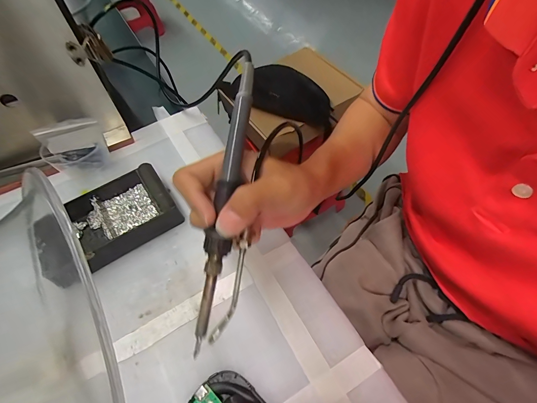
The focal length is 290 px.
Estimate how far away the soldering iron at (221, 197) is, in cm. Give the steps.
Edge pixels: (245, 62), (219, 333)
True span across the view ≈ 19.6 cm
Span in pixels = √((245 − 219)² + (333 − 62)²) = 272 px
Depth = focal length × true span ÷ span in pixels = 290 × 19.6 ÷ 272 = 20.9 cm
